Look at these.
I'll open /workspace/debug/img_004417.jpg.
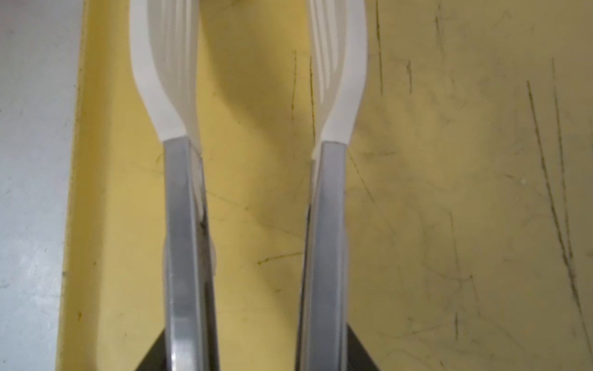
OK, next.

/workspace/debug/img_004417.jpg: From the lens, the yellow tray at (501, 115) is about 15.4 cm away.
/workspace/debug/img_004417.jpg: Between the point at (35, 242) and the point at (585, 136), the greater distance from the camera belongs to the point at (585, 136).
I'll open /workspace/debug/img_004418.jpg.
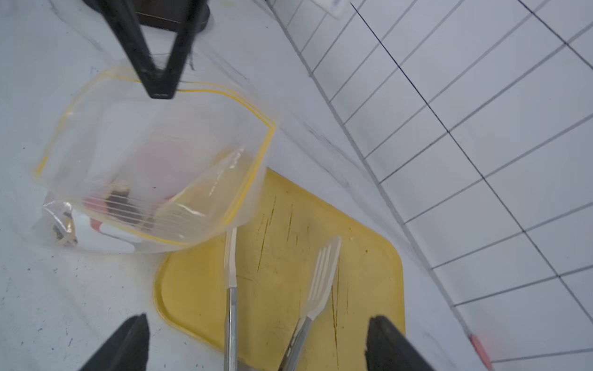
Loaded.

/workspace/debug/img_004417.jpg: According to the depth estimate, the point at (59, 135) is 12.4 cm from the camera.
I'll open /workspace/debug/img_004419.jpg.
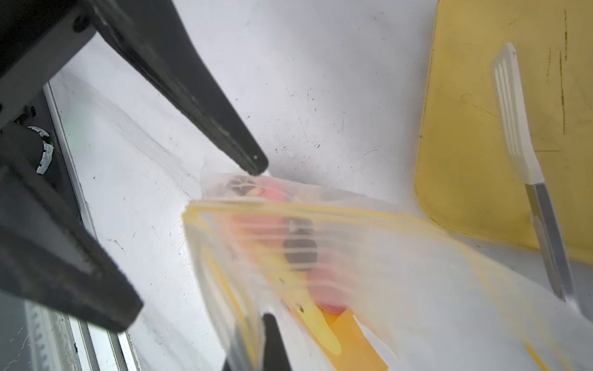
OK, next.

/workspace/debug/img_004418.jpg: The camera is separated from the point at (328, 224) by 46.9 cm.
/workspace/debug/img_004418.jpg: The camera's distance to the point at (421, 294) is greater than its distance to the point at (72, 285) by 23.3 cm.
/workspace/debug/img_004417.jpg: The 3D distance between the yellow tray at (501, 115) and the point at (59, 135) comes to 19.7 cm.
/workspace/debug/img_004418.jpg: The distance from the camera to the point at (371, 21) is 56.1 cm.
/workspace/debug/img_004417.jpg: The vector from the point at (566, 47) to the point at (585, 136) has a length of 3.9 cm.
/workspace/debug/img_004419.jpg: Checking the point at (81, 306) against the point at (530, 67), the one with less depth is the point at (81, 306).
